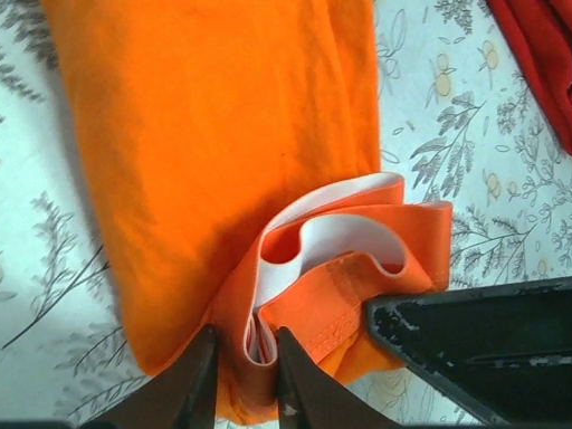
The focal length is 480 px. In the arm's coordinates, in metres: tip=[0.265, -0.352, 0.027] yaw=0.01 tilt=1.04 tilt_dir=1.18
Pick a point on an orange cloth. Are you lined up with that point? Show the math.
Orange cloth: pixel (221, 88)
Spot straight below the gripper: (248, 333)
Gap right in the image: about -0.008 m
Gap up in the image: about 0.077 m
Image right, in the arm's axes = (cos(yaw), sin(yaw)) = (cos(0.01), sin(0.01)) = (1.000, 0.010)
Image up, in the arm's axes = (-sin(yaw), cos(yaw)) = (-0.010, 1.000)
Move = gap right * image right + gap up * image up = -0.008 * (1.000, 0.010) + 0.077 * (-0.010, 1.000) = (-0.009, 0.077) m
Goal = tip + move = (0.265, -0.352) + (-0.009, 0.077) = (0.256, -0.275) m
Distance to move = sqrt((-0.009)^2 + 0.077^2) = 0.078 m
Lined up (within 0.02 m)? 0.078 >= 0.02, so no
